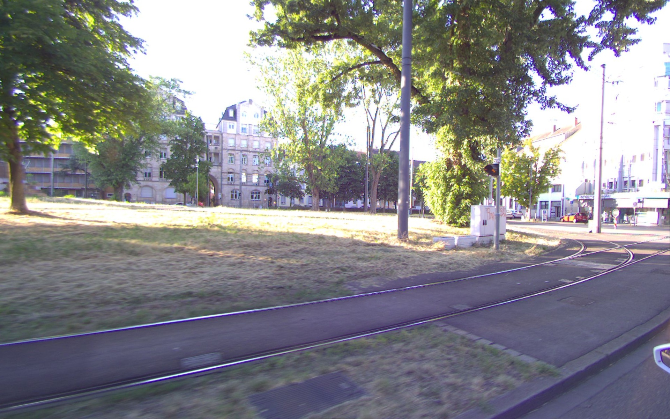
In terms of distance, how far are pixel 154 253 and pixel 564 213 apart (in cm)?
5869

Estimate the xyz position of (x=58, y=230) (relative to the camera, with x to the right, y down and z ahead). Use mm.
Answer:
(-7788, 500, 9580)

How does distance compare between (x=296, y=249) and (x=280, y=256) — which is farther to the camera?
(x=296, y=249)

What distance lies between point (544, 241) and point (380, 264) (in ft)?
31.1

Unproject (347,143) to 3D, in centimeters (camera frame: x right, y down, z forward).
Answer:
(123, -838, 4375)

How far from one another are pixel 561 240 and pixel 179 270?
52.7 ft

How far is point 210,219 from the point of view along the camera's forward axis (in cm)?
1182

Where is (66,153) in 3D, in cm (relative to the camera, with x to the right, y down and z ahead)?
(-5924, -1235, 7501)

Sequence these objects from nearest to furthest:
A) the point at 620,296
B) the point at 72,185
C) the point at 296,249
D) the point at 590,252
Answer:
the point at 620,296, the point at 296,249, the point at 590,252, the point at 72,185

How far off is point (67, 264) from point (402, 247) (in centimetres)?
745

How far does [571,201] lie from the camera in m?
58.9

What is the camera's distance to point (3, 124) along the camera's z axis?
1096 cm

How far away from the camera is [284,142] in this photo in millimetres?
37957

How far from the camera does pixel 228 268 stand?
644cm

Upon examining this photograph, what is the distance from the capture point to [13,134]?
1323 cm

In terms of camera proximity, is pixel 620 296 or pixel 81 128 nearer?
pixel 620 296

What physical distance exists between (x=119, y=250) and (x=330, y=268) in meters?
4.53

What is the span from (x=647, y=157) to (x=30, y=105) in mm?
59381

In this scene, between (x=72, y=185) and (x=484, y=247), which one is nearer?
(x=484, y=247)

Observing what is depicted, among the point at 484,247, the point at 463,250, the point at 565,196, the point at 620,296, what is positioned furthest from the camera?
the point at 565,196

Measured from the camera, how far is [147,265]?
20.3 ft

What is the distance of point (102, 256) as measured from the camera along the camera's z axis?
22.5ft

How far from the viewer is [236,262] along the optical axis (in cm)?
681
